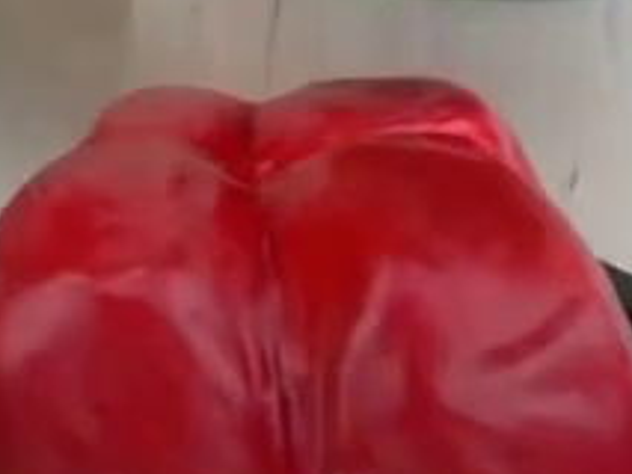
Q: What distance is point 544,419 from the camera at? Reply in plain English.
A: Somewhere near 0.074 m.
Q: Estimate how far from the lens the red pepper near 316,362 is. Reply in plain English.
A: Around 0.073 m.
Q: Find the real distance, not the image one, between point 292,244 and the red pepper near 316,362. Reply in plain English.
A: Somewhere around 0.010 m.
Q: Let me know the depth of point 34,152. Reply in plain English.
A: I'd say 0.143 m.
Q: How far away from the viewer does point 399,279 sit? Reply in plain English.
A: Looks like 0.075 m.
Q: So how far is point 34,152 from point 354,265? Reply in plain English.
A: approx 0.083 m
